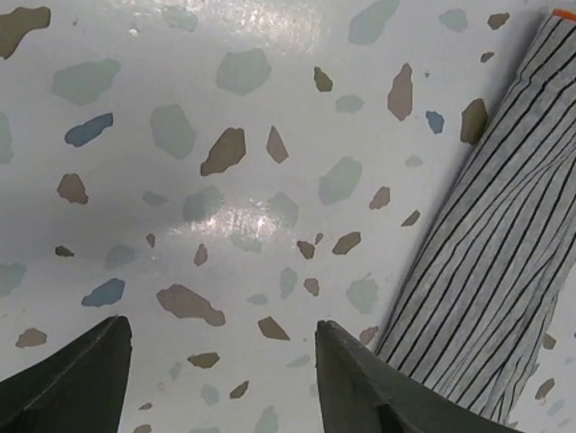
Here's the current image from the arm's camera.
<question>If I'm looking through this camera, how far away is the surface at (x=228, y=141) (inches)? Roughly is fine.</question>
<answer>7 in</answer>
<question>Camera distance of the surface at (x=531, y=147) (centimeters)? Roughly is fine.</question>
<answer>23 cm</answer>
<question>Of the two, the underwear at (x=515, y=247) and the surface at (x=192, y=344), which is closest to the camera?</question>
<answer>the surface at (x=192, y=344)</answer>
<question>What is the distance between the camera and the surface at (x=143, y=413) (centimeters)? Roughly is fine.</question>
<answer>20 cm</answer>
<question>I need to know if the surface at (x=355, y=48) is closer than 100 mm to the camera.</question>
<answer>no</answer>
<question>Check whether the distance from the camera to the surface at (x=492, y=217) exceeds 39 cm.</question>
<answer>no</answer>
